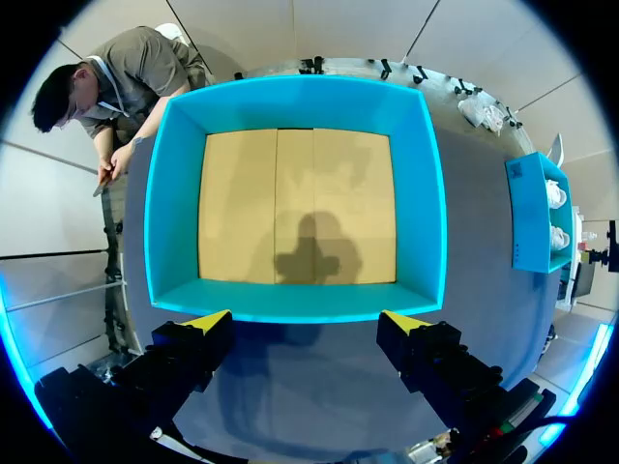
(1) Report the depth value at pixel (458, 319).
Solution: Roughly 0.345 meters.
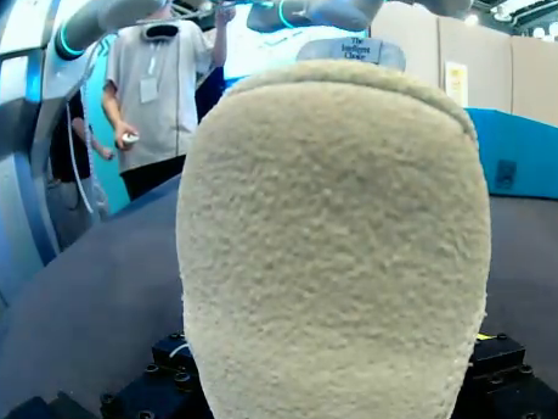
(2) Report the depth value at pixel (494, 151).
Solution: Roughly 0.283 meters.
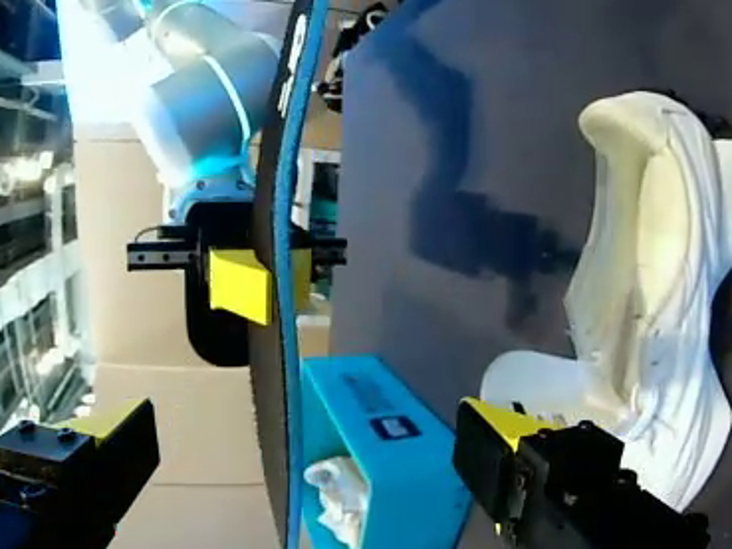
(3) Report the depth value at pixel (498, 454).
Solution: Roughly 0.082 meters.
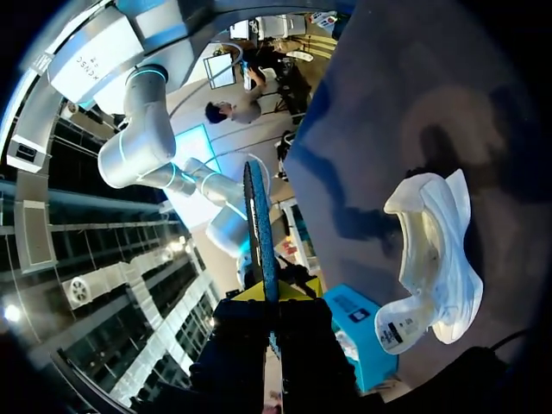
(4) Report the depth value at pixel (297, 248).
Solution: Roughly 1.827 meters.
